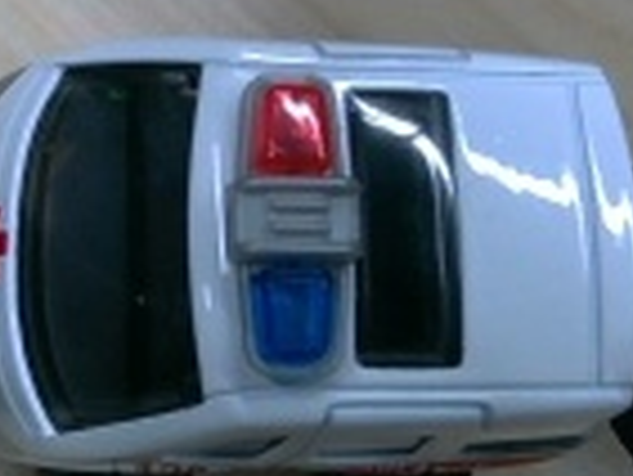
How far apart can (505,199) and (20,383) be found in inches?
1.46

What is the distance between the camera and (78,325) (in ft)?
0.235

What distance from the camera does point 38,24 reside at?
135 millimetres

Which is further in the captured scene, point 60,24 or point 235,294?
point 60,24

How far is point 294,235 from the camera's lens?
0.209ft

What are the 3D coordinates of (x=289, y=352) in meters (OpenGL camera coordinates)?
(-0.002, -0.007, -0.065)

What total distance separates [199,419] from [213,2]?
8.7 cm

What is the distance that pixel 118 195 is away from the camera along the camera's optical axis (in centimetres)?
7.3

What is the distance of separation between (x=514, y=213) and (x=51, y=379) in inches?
1.38

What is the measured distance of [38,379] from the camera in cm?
7.1

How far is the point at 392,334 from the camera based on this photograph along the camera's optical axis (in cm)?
6.7

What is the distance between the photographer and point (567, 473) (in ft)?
0.426

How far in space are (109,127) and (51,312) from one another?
15 millimetres

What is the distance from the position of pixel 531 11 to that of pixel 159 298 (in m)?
0.096

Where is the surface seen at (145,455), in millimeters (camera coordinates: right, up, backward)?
(-12, -16, -71)

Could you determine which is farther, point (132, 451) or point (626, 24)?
point (626, 24)

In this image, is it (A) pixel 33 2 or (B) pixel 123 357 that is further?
(A) pixel 33 2

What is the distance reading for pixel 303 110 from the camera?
2.58 inches

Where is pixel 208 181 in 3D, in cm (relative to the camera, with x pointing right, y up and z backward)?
(-0.7, 0.4, -6.7)

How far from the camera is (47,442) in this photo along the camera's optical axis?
0.071 meters
